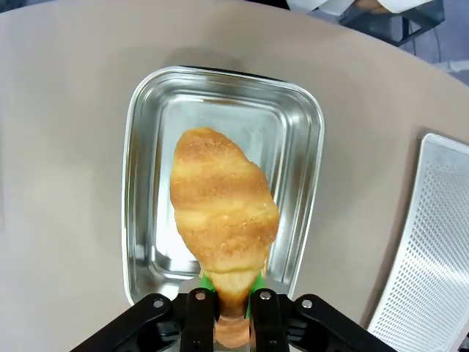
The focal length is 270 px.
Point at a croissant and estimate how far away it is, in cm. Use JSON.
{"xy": [221, 210], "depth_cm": 10.7}
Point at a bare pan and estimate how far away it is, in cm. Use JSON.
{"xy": [292, 155], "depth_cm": 20.6}
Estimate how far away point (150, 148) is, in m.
0.200
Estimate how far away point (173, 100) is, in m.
0.200
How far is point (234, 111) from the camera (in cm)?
20.6
